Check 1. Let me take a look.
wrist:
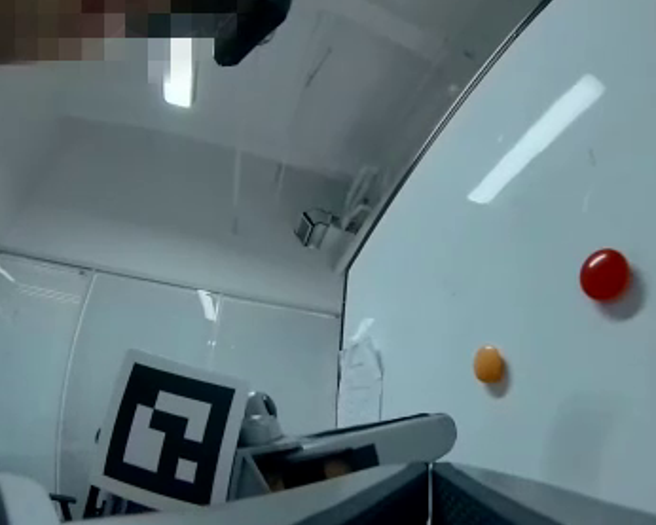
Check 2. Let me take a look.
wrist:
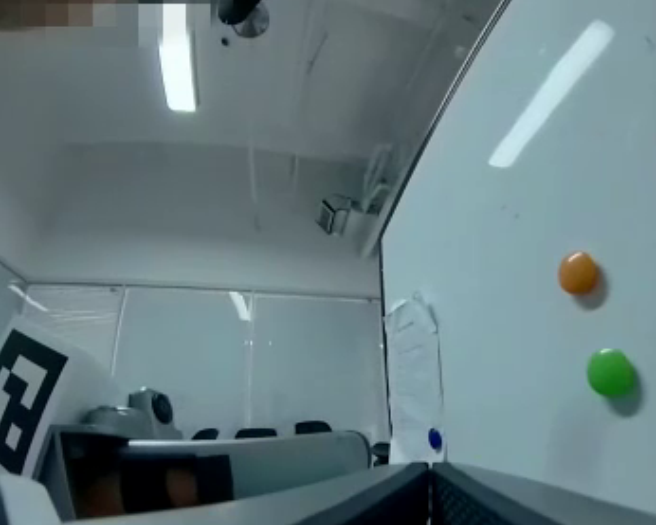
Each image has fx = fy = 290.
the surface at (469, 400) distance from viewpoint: 0.253 meters
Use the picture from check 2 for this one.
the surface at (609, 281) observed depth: 0.116 meters
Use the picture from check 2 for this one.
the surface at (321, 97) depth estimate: 2.389 meters
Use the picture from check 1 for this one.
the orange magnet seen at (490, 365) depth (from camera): 0.170 meters
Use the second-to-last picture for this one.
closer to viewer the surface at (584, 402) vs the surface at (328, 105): the surface at (584, 402)
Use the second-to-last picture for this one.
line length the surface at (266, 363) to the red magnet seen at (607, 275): 2.582 meters
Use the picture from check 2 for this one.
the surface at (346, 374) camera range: 2.410 meters
